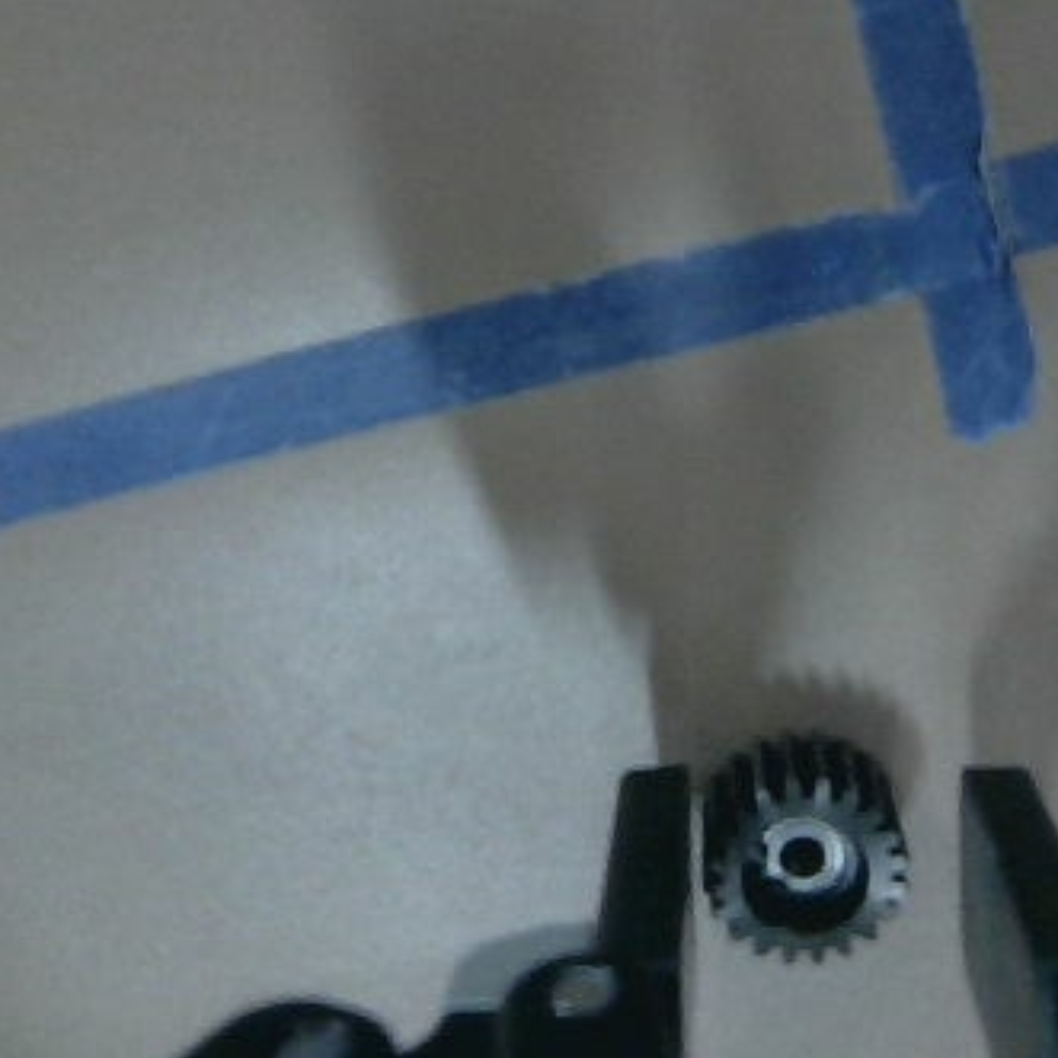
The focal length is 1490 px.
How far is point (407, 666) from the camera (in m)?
0.159
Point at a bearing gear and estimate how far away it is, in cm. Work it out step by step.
Pixel: (807, 855)
Endpoints: (805, 736), (805, 954)
Size in the image = 954 - 736 = 218 px
Actual size ≈ 2.2 cm
Depth = focal length · actual size / size in the image = 1490 · 2.2 / 218 = 15.0 cm
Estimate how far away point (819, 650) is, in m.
0.159
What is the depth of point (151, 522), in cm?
15.4
